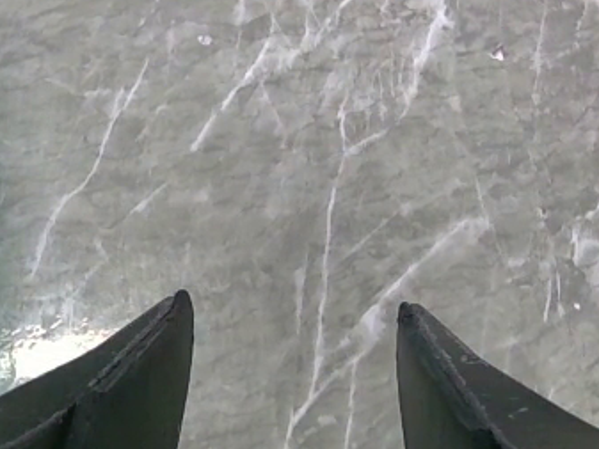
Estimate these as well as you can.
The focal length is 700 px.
Seen from the camera, pixel column 530, row 242 lies at a depth of 39.2 centimetres.
Seen from the camera, pixel column 384, row 417 lies at a depth of 35.0 centimetres.
Seen from the camera, pixel column 196, row 66 lies at a depth of 38.5 centimetres.
Seen from the camera, pixel column 212, row 291 lies at a depth of 35.2 centimetres.
Seen from the camera, pixel column 16, row 290 lies at a depth of 33.5 centimetres.
